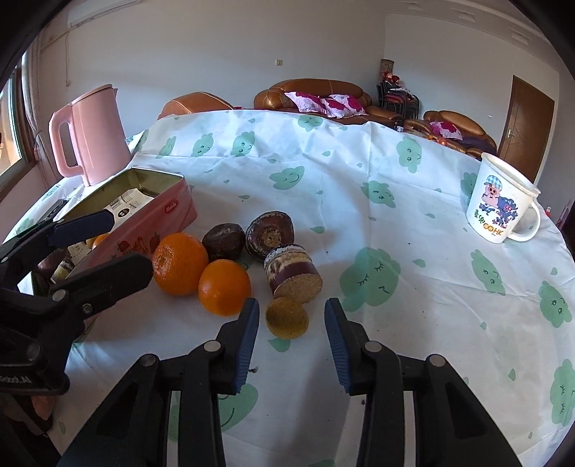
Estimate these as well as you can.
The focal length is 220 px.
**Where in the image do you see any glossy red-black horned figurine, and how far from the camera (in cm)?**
No glossy red-black horned figurine in view.

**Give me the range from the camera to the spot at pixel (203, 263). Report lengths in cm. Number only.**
14.7

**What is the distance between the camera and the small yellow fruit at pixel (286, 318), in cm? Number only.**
12.4

